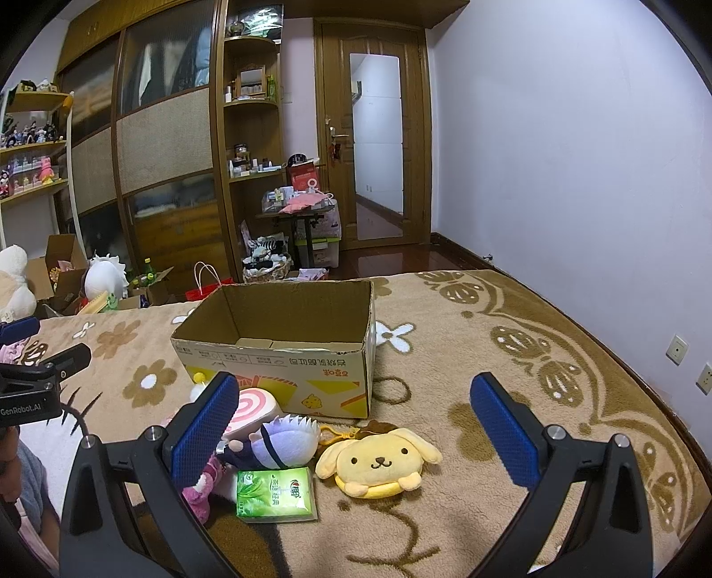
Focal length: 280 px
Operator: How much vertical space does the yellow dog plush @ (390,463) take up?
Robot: about 45 millimeters
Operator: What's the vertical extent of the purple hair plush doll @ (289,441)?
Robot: about 67 millimeters
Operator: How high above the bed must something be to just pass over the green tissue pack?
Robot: about 32 millimeters
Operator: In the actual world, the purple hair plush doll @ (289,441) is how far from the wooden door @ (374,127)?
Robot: about 2234 millimeters
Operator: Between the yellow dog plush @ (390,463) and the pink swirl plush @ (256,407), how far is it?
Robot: about 153 millimeters
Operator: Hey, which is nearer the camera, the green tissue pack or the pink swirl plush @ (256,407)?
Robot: the green tissue pack
